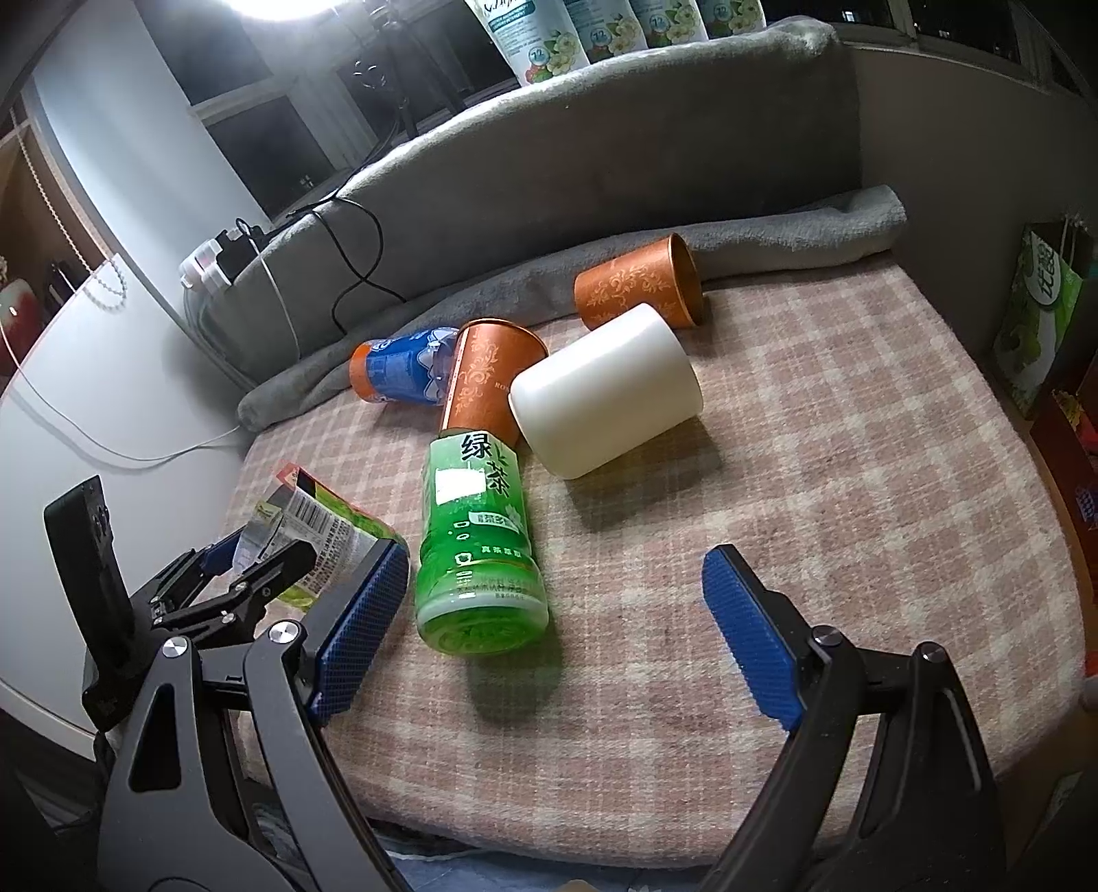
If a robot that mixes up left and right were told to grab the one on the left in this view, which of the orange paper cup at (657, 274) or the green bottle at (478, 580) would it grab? the orange paper cup
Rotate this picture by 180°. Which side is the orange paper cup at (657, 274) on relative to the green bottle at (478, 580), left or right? left
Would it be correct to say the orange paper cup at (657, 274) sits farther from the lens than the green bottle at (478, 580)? yes
